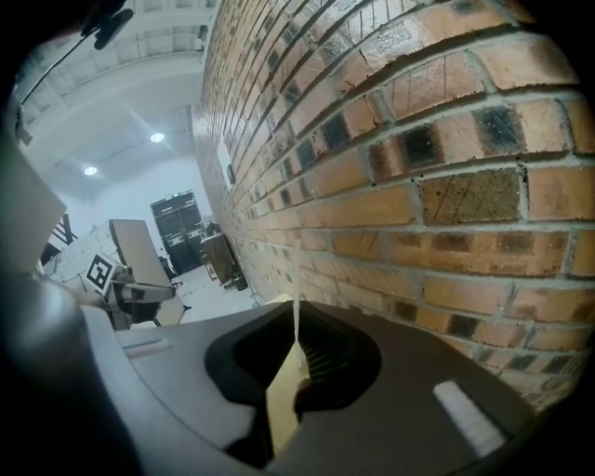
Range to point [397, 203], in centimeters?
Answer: 15.3 cm.
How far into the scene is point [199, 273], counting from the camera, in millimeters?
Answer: 4073 mm.
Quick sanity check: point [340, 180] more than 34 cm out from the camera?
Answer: Nope
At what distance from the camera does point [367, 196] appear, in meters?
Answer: Close to 0.183 m.
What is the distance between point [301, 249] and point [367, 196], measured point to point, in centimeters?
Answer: Best guess: 24.6 cm.
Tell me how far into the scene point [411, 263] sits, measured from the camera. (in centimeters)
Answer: Close to 16.1 cm.
